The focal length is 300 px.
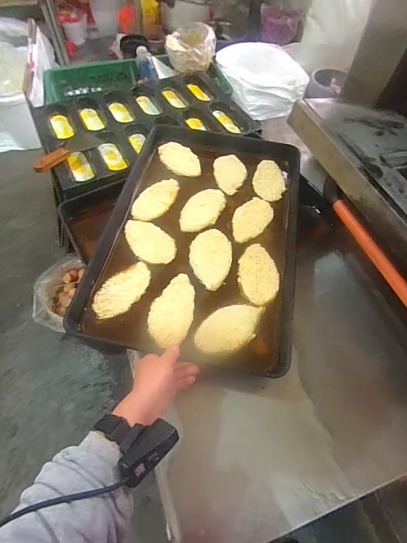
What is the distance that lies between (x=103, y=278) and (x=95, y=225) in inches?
8.93

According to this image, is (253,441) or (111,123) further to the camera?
(111,123)

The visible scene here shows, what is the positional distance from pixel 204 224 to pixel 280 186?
0.230m

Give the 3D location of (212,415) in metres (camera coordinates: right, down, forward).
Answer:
(0.017, 0.265, 0.545)

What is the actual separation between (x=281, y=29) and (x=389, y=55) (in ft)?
6.438

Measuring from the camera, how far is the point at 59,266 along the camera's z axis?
118.7cm

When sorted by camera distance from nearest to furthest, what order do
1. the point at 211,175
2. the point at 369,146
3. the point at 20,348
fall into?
the point at 369,146 → the point at 211,175 → the point at 20,348

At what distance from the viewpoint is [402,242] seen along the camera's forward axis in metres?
0.487

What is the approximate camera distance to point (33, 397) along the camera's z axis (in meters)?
1.199

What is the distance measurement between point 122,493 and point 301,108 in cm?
72.2

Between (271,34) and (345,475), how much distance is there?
2.701m

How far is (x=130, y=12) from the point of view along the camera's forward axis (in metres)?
2.200

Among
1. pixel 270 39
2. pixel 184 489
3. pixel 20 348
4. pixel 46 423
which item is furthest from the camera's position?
pixel 270 39

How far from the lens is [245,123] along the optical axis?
36.62 inches

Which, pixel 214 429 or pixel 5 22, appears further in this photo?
pixel 5 22

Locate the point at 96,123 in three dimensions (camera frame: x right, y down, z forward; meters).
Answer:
(-0.339, -0.471, 0.944)

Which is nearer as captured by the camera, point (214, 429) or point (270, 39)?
point (214, 429)

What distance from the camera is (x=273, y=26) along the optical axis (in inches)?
85.42

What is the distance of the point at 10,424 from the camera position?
115.8cm

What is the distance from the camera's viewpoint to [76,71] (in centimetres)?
121.9

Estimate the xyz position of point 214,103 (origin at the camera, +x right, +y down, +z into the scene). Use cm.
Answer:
(3.7, -55.0, 97.4)

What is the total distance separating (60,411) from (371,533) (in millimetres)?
1220

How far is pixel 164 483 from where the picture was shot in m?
0.498
